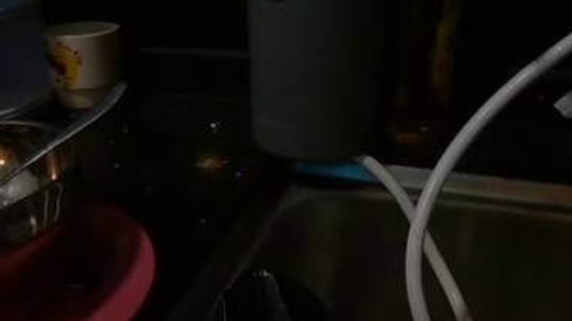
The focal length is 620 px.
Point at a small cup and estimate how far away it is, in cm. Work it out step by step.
Pixel: (82, 49)
Opposite edges: (50, 65), (118, 63)
Apparent span = √((118 - 50)² + (65 - 63)²) = 68 px
Real span ≈ 7.3 cm
Distance = focal length × real span / apparent span = 620 × 7.3 / 68 = 66.6 cm
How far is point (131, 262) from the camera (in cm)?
37.1
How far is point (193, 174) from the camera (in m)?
0.52
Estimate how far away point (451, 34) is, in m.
0.51
